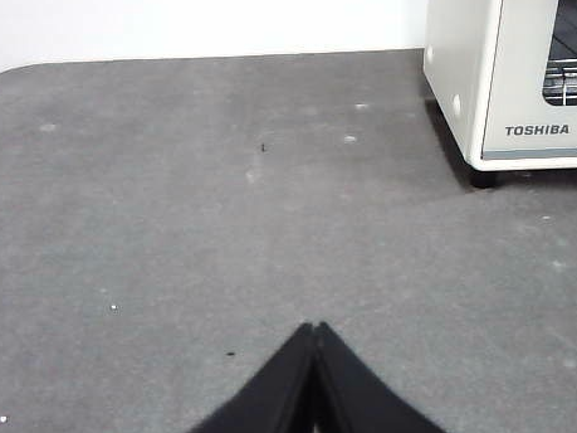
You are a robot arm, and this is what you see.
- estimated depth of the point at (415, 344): 0.29 meters
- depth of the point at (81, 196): 0.44 meters
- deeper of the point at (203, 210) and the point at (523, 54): the point at (203, 210)
